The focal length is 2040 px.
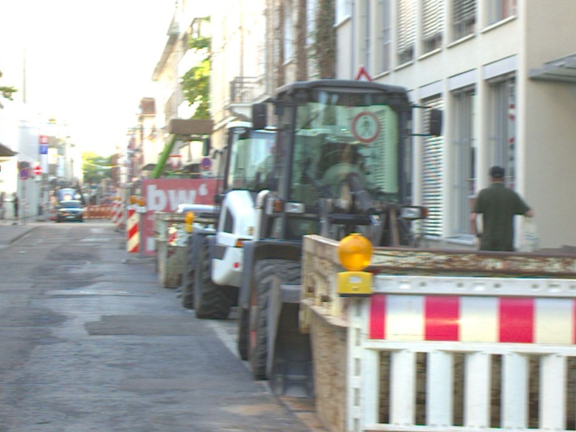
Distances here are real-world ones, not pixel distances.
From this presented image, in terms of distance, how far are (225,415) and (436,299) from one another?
3125mm

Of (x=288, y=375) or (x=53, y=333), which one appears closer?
(x=288, y=375)

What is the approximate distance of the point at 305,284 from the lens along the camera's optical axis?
15.4 m

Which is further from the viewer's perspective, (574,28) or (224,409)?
(574,28)

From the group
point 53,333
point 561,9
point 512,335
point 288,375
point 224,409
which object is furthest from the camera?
point 561,9

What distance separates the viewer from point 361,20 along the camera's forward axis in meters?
49.8

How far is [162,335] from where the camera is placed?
2167 cm

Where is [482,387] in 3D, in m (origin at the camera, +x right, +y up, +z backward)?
(1.13, -0.99, -11.92)

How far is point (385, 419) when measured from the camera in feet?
36.5

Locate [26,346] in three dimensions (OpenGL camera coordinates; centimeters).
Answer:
(-257, -128, -2002)

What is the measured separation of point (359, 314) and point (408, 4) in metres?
30.0

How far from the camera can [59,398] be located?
14922 millimetres

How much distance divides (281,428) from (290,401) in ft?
5.69

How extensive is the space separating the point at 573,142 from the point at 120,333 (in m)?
8.47

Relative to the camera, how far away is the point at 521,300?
433 inches

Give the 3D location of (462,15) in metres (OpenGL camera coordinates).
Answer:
(2.98, 3.41, -34.99)

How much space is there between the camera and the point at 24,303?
89.5 ft

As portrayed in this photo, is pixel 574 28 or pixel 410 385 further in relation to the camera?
pixel 574 28

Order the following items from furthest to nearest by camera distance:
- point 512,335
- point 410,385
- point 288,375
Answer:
point 288,375
point 410,385
point 512,335

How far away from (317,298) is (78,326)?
7802 millimetres

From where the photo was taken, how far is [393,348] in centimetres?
1120

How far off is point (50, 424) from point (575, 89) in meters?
15.7

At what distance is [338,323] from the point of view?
13835 mm
